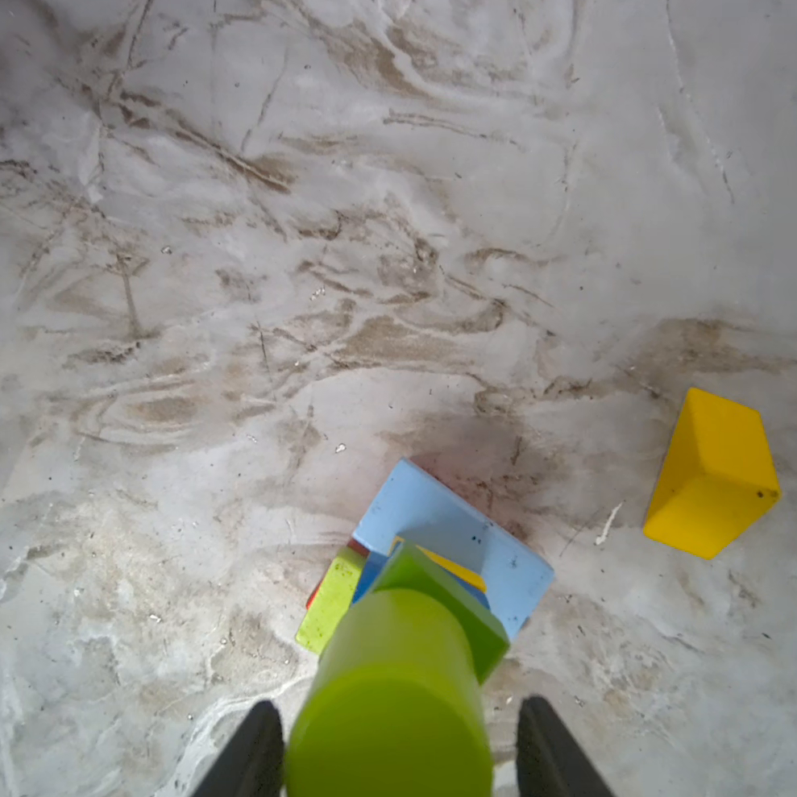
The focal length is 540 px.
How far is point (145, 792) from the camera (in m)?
0.222
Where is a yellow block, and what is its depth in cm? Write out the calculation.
Position in the image: (716, 488)
Edges: (695, 554), (746, 407)
Size in the image = sqrt((746 - 695)^2 + (554 - 407)^2) = 156 px
Real size: about 5.7 cm
Depth = focal length * real size / size in the image = 540 * 5.7 / 156 = 19.7 cm
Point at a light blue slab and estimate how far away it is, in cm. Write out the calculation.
Position in the image: (415, 512)
Edges: (376, 496), (536, 605)
Size in the image = sqrt((536 - 376)^2 + (605 - 496)^2) = 194 px
Real size: about 6.0 cm
Depth = focal length * real size / size in the image = 540 * 6.0 / 194 = 16.7 cm
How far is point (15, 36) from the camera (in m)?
0.223
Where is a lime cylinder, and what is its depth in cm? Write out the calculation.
Position in the image: (388, 763)
Edges: (286, 757), (481, 721)
Size in the image = sqrt((481 - 286)^2 + (757 - 721)^2) = 198 px
Real size: about 2.8 cm
Depth = focal length * real size / size in the image = 540 * 2.8 / 198 = 7.6 cm
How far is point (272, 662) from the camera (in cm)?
22.0
